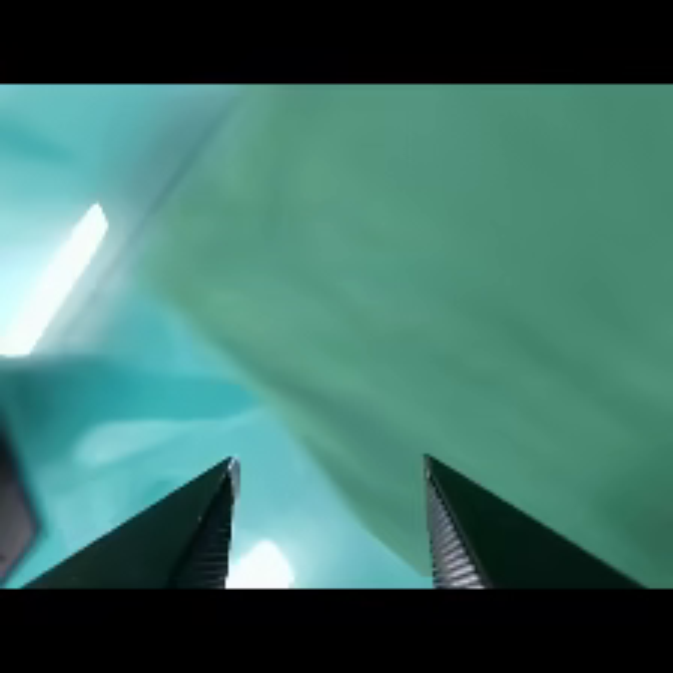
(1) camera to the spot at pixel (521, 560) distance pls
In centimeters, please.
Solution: 11.1 cm
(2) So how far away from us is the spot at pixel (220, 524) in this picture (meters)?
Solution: 0.150 m
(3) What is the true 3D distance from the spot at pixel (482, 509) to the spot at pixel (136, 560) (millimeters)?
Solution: 66 mm
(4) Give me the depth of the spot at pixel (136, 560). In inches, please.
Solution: 4.5 in
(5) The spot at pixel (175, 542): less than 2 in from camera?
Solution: no
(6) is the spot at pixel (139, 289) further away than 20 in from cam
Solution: no
